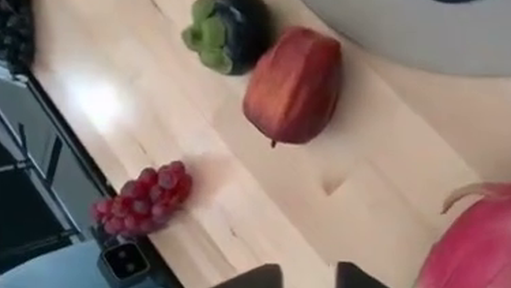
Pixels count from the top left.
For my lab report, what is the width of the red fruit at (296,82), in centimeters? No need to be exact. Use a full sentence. The physical width of the red fruit at (296,82) comes out to 6 centimeters.
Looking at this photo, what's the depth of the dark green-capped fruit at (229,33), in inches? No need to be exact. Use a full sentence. Looking through the camera, the dark green-capped fruit at (229,33) is about 12 inches away.
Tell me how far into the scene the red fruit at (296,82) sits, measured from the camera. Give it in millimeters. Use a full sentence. In camera coordinates, the red fruit at (296,82) has a depth of 278 millimeters.
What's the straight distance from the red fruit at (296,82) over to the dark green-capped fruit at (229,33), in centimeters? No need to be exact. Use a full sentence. Going straight from the red fruit at (296,82) to the dark green-capped fruit at (229,33) covers 7 centimeters.
